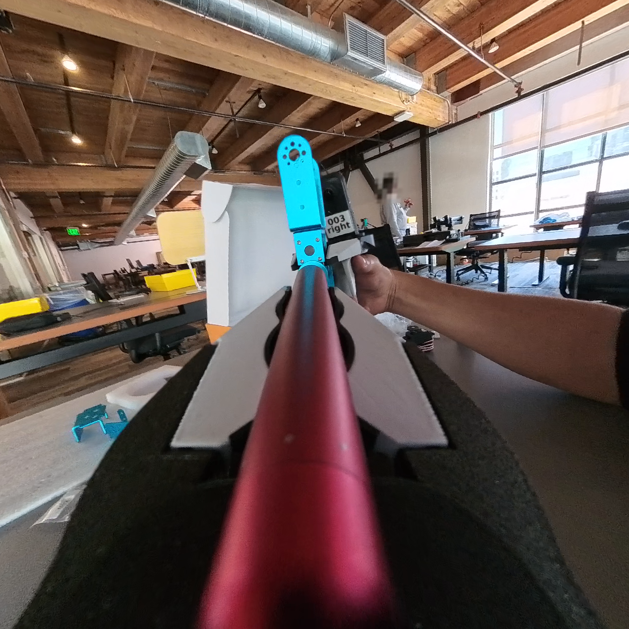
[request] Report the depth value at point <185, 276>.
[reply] approx. 1.65 metres
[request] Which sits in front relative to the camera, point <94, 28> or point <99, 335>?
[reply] point <99, 335>
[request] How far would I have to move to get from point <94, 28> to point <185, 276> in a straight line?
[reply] approx. 2.17 metres
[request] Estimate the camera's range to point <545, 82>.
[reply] approx. 4.27 metres
